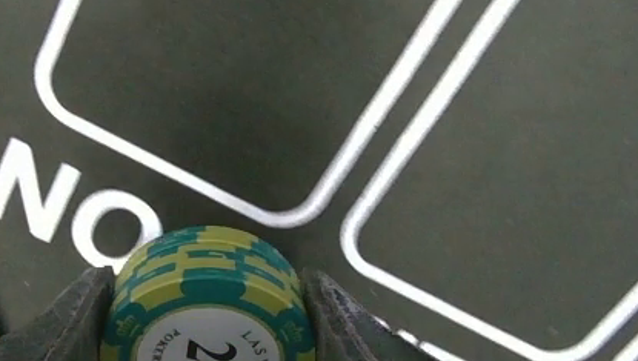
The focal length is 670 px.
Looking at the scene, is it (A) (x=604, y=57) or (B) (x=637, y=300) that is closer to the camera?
(A) (x=604, y=57)

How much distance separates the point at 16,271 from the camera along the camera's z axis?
160 millimetres

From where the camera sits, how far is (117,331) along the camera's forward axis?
0.405 ft

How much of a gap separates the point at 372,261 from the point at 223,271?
51 mm

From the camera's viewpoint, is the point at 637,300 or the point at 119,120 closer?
the point at 119,120

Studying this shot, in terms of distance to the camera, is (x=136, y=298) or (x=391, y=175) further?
(x=391, y=175)

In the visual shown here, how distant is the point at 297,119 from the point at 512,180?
1.98 inches

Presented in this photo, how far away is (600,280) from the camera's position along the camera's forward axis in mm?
169

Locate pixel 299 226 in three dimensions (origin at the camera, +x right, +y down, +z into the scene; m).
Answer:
(-0.005, 0.011, 0.159)

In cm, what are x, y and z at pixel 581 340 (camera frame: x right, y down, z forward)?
(6.4, 4.0, 17.5)

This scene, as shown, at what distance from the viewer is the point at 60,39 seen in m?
0.138

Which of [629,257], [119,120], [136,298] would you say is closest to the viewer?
[136,298]

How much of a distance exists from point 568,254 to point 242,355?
8.3 centimetres

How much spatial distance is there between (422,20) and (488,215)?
0.158ft

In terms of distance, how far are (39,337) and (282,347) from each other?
0.162 feet

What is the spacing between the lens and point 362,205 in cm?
15.7

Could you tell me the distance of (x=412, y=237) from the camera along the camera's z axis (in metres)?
0.162

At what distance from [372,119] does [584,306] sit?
2.82 inches

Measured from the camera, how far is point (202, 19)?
13.9cm

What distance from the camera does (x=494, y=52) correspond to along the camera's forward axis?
146mm

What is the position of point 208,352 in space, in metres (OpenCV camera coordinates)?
(-0.022, 0.033, 0.127)

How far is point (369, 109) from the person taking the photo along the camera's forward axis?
14.9 cm

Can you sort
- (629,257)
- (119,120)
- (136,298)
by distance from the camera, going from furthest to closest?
1. (629,257)
2. (119,120)
3. (136,298)
